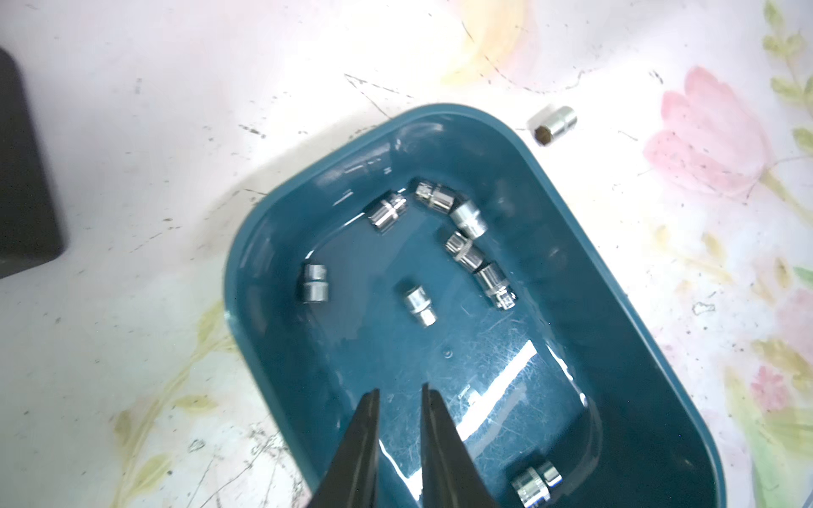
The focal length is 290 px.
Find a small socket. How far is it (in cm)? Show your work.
Position in the image: (461, 247)
Edges: (449, 238), (481, 264)
Size in the image = √((481 − 449)² + (264 − 238)²) = 41 px
True size ≈ 2.7 cm
Depth = focal length × true size ÷ size in the image = 290 × 2.7 ÷ 41 = 19.1 cm
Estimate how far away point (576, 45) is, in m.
0.235
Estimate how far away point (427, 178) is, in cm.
20.1
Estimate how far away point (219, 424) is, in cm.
18.0
